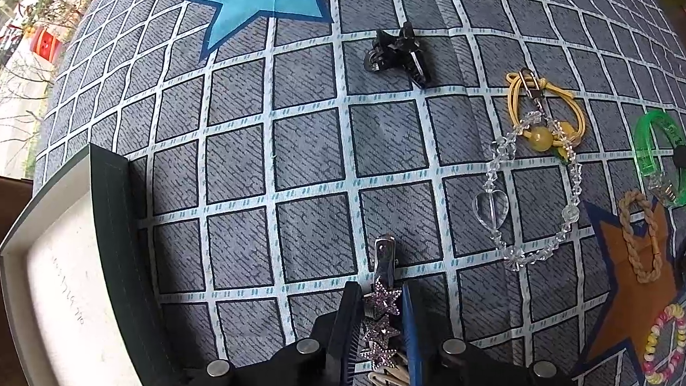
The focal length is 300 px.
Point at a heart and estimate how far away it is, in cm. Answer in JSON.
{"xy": [491, 209], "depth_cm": 13.7}
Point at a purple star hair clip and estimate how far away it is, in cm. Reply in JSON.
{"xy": [381, 303], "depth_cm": 12.7}
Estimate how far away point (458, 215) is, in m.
0.137
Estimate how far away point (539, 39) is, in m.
0.157
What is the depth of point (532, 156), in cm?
14.5
